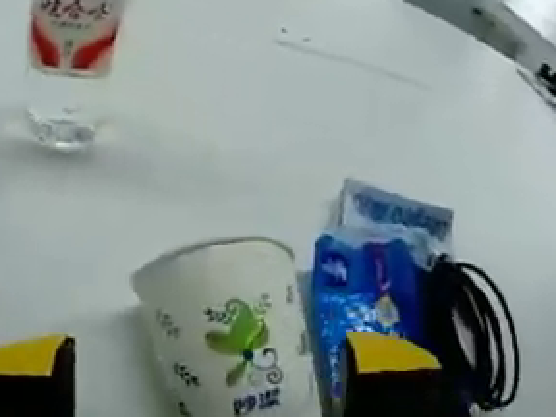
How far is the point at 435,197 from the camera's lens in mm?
385

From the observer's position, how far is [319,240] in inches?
9.38

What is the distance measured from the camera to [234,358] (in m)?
0.140

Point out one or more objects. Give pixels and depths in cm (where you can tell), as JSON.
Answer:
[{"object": "paper cup", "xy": [226, 352], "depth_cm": 14.0}, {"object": "blue packet", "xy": [361, 302], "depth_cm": 23.2}, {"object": "water bottle", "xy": [72, 8]}]

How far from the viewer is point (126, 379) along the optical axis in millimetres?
166

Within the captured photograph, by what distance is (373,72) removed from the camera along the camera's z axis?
54.2cm

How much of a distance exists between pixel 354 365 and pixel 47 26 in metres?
0.192

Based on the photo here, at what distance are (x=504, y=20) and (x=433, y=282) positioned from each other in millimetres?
2984

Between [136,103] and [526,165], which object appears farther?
[526,165]

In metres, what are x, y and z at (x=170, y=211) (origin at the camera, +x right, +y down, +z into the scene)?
(-0.064, 0.002, 0.239)

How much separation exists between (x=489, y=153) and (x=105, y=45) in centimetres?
54.3

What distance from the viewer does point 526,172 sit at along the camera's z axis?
57.9 cm

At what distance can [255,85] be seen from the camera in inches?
14.89

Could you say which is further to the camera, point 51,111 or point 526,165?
point 526,165

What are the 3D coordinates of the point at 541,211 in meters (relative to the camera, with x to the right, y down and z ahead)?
(0.388, 0.017, 0.509)

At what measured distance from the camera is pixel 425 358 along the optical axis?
88 millimetres

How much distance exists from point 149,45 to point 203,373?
1.032 feet

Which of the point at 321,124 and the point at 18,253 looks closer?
the point at 18,253
